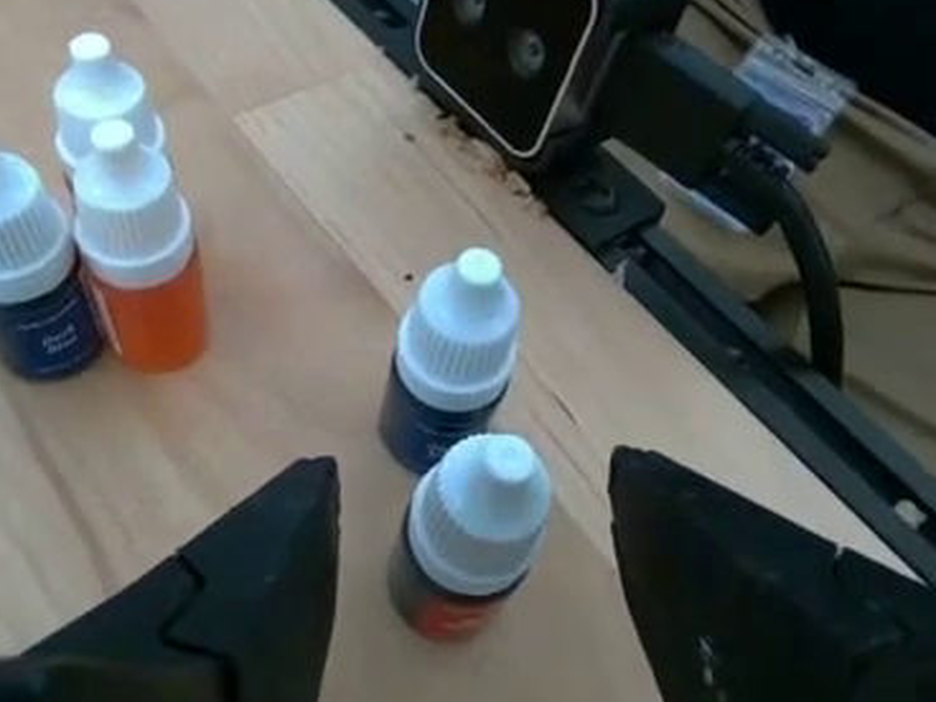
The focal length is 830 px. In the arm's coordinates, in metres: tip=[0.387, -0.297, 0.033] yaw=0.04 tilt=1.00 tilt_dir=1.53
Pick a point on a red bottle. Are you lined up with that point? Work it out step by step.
Red bottle: pixel (461, 555)
Where the gripper would land, going straight down: (469, 474)
Error right in the picture ≈ -0.002 m
Error up in the picture ≈ -0.012 m
Picture right, in the arm's axes = (cos(yaw), sin(yaw)) = (cos(0.04), sin(0.04)) = (0.999, 0.040)
Picture up, in the arm's axes = (-sin(yaw), cos(yaw)) = (-0.040, 0.999)
Move = error right · picture right + error up · picture up = -0.002 · (0.999, 0.040) + (-0.012) · (-0.040, 0.999) = (-0.002, -0.012) m
New position = tip + move = (0.387, -0.297) + (-0.002, -0.012) = (0.385, -0.309) m
Distance to move = √((-0.002)² + (-0.012)²) = 0.012 m
Lined up (within 0.02 m)? 0.012 < 0.02, so yes
